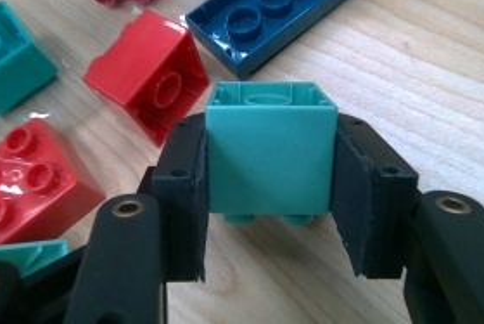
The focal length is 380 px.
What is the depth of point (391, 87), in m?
0.13
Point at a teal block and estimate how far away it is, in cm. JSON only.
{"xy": [270, 158], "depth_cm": 8.1}
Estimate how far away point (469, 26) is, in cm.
13.7
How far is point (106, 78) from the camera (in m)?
0.11
